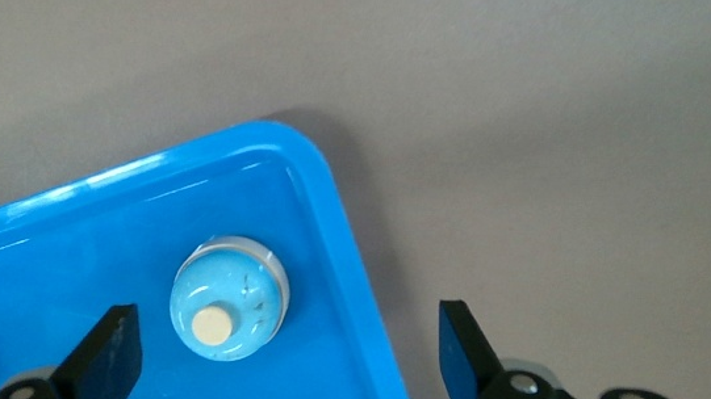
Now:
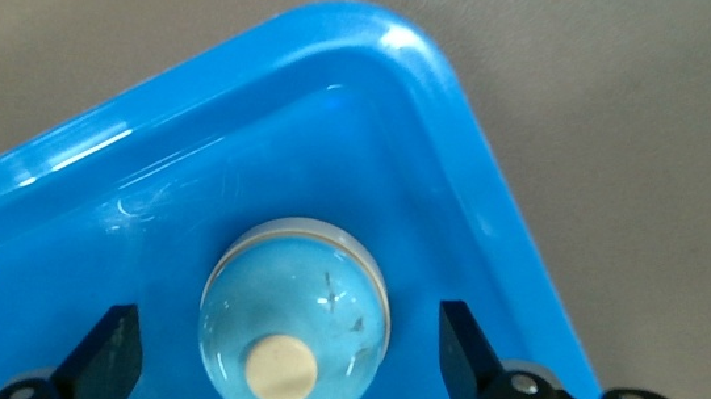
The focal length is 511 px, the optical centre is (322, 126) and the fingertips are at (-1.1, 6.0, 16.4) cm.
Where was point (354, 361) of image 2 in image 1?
[256, 325]
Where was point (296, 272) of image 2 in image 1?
[228, 272]
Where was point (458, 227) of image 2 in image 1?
[328, 260]
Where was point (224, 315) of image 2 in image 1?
[185, 292]
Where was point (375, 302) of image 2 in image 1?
[274, 294]
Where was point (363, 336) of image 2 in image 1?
[262, 313]
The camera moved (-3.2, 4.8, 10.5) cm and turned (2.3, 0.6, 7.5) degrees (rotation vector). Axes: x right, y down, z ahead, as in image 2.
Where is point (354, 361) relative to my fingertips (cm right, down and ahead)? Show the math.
In image 1: (256, 325)
Lens distortion: small
With the camera's turn undone = (256, 325) rotated by (-2.3, -0.6, -7.5) degrees = (278, 357)
Disparity in x = 278 - 354 = -76 px
Pixels from centre = 278 - 322 = -44 px
Depth = (focal length × move right - pixels from centre × move ahead) / disparity = (511 × (-3.2) - (-44) × 10.5) / (-76) = (-1635.2 - (-462)) / (-76) = -1173.2 / (-76) = 15.4 cm
Right of the camera = (x - centre x) × depth / focal length = (354 - 322) × 15.4 / 511 = 1.0 cm
Down from the camera = (y - centre y) × depth / focal length = (361 - 126) × 15.4 / 511 = 7.1 cm
Offset = (right, down, depth) - fingertips = (1.0, 7.1, 15.4) - (-1.1, 6.0, 16.4) = (2.1, 1.1, -1.0) cm
If I closed now, would that point be between the fingertips? maybe
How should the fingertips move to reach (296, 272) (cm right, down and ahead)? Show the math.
In image 1: (228, 272)
Lens distortion: small
With the camera's turn undone = (228, 272) rotated by (-2.3, -0.6, -7.5) degrees = (243, 306)
Disparity in x = 243 - 296 = -53 px
Pixels from centre = 243 - 322 = -79 px
Depth = (focal length × move right - pixels from centre × move ahead) / disparity = (511 × (-3.2) - (-79) × 10.5) / (-53) = (-1635.2 - (-829.5)) / (-53) = -805.7 / (-53) = 15.2 cm
Right of the camera = (x - centre x) × depth / focal length = (296 - 322) × 15.2 / 511 = -0.8 cm
Down from the camera = (y - centre y) × depth / focal length = (272 - 126) × 15.2 / 511 = 4.3 cm
Offset = (right, down, depth) - fingertips = (-0.8, 4.3, 15.2) - (-1.1, 6.0, 16.4) = (0.3, -1.7, -1.2) cm
If I closed now, would that point be between the fingertips? maybe
